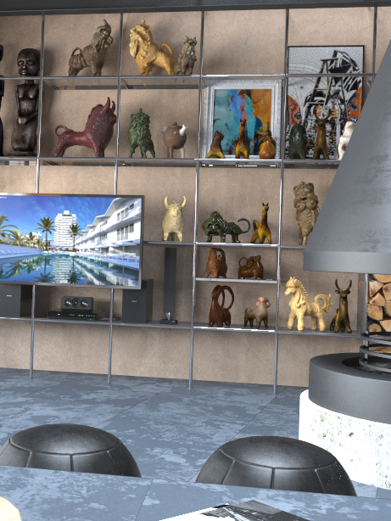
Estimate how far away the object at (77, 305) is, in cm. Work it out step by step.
Opposite edges: (60, 303), (93, 304)
True span ≈ 23.5 cm
Span in the image = √((93 − 60)² + (304 − 303)²) = 33 px
Focal length ≈ 750 px
Depth = focal length × true span / span in the image = 750 × 23.5 / 33 = 534.1 cm
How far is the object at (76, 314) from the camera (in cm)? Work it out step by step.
Opposite edges: (47, 313), (98, 316)
True span ≈ 36.8 cm
Span in the image = √((98 − 47)² + (316 − 313)²) = 51 px
Depth = focal length × true span / span in the image = 750 × 36.8 / 51 = 541.2 cm
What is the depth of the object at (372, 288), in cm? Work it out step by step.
Opposite edges: (357, 285), (383, 285)
True span ≈ 17.0 cm
Span in the image = 383 − 357 = 26 px
Depth = focal length × true span / span in the image = 750 × 17.0 / 26 = 490.4 cm
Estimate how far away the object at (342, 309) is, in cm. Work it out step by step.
Opposite edges: (336, 279), (335, 332)
True span ≈ 35.7 cm
Span in the image = √((336 − 335)² + (332 − 279)²) = 53 px
Depth = focal length × true span / span in the image = 750 × 35.7 / 53 = 505.2 cm
